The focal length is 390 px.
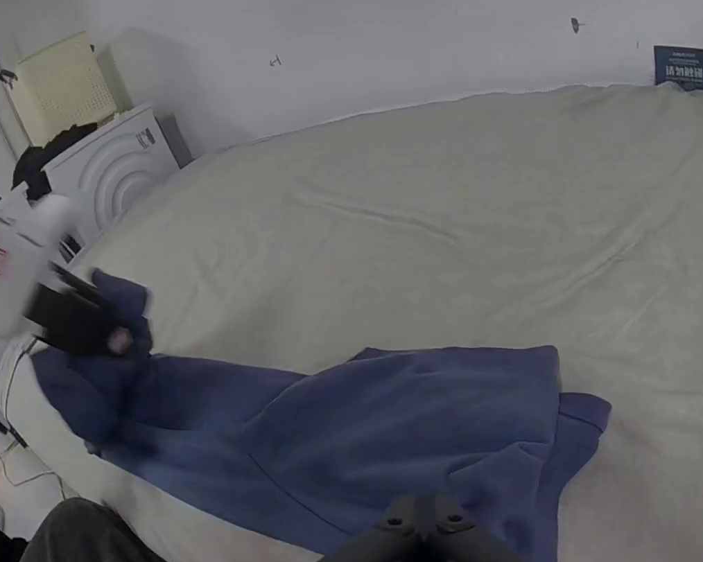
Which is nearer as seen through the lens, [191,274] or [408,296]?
[408,296]

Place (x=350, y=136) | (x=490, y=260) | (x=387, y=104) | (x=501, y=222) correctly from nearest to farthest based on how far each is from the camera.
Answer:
(x=490, y=260) < (x=501, y=222) < (x=350, y=136) < (x=387, y=104)

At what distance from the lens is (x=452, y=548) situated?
6.9 centimetres

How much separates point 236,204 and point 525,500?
75.9 cm

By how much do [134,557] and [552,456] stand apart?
0.414 meters

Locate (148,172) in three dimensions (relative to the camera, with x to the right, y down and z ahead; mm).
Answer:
(-858, -465, 1501)

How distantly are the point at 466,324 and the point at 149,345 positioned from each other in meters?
0.290

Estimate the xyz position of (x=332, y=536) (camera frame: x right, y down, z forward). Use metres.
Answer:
(-0.018, 0.159, 0.214)

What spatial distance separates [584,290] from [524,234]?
0.109 metres

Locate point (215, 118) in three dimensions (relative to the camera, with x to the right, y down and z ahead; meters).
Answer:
(-0.599, -0.696, 1.569)

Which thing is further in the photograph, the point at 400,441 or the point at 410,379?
the point at 410,379

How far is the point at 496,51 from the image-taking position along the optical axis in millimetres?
989

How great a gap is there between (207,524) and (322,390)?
0.168 m

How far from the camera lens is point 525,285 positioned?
0.334 meters

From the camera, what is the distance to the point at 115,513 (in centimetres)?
34.8

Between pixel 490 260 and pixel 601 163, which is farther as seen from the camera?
pixel 601 163

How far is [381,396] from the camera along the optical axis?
253 millimetres

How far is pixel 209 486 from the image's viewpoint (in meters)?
0.269

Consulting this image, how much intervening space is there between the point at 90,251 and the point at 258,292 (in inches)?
36.01

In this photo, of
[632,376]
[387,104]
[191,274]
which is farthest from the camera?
[387,104]

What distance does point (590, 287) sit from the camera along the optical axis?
30.3 cm

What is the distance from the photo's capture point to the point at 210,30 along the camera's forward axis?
1305 mm

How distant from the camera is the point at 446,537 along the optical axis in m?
0.074
